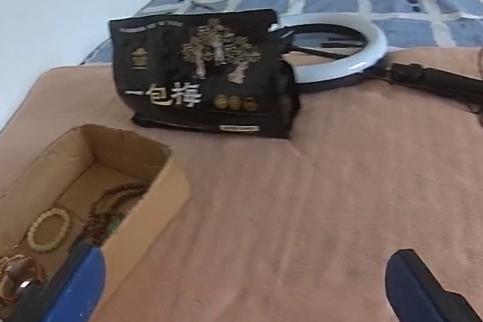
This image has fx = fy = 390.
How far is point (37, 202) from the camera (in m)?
0.417
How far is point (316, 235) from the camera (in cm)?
34.1
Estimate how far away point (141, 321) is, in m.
0.303
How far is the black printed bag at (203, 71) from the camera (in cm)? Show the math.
Actual span ≈ 14.2 cm
Edge pixels: (201, 14), (207, 131)
Span in pixels = √((207 - 201)² + (131 - 14)²) = 117 px
Depth = focal length · actual span / span in pixels = 390 · 14.2 / 117 = 47.3 cm
